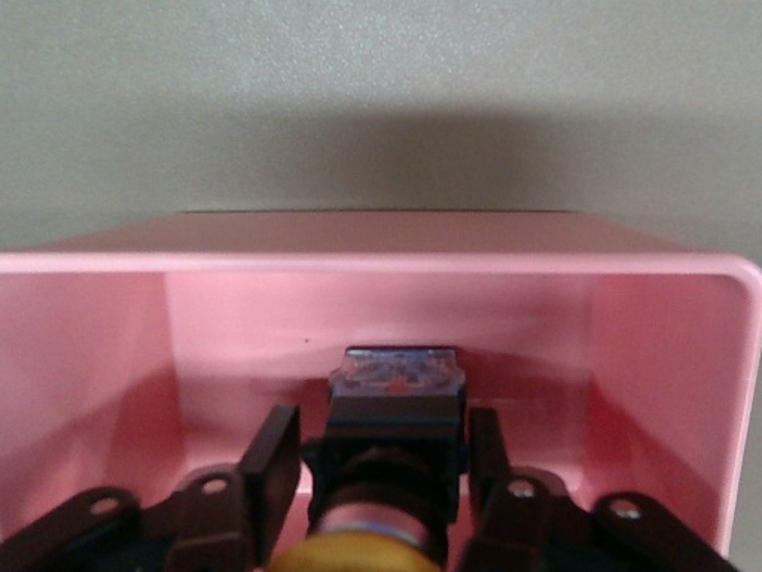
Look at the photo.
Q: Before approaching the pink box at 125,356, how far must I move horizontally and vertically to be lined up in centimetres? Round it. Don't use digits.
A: left: seven centimetres, then up: three centimetres
